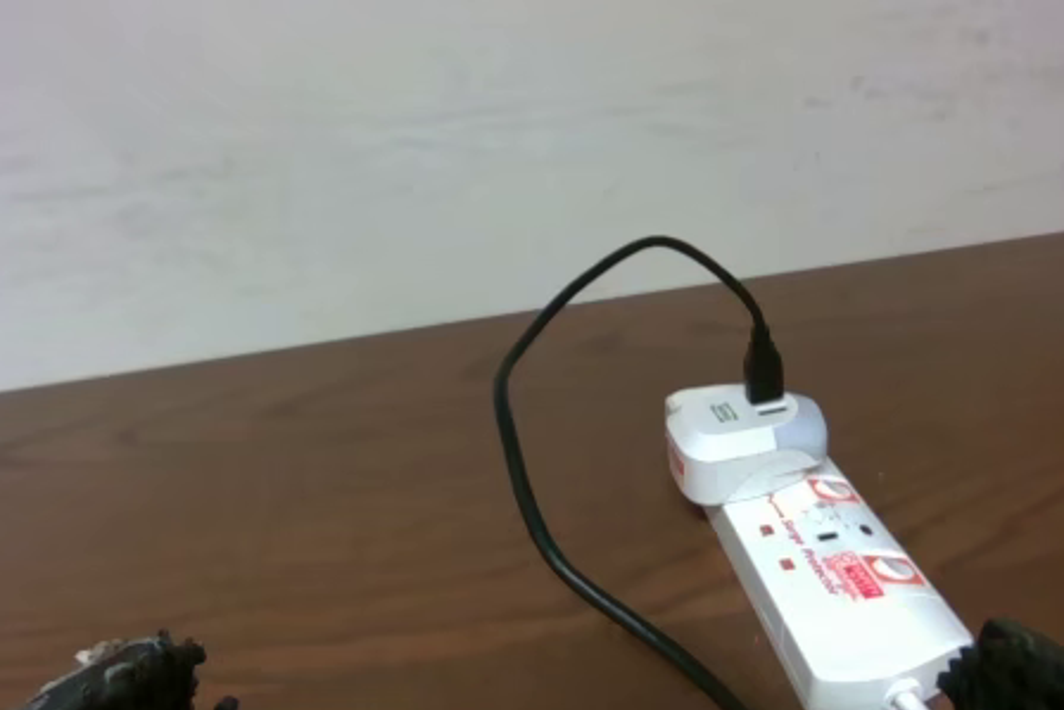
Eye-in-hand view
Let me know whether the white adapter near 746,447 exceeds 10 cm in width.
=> Nope.
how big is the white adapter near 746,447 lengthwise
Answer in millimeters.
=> Somewhere around 70 mm.
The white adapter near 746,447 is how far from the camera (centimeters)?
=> About 33.8 cm from the camera.
